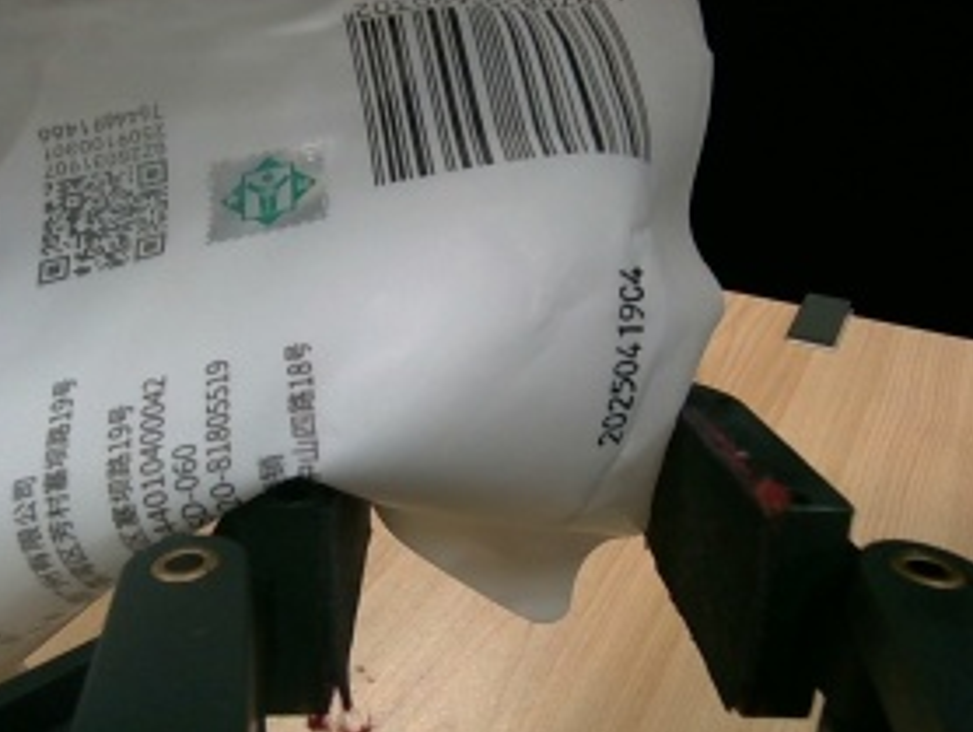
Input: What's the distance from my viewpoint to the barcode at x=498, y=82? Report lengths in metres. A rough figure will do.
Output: 0.08 metres
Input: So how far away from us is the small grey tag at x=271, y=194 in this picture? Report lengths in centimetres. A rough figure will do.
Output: 8 centimetres
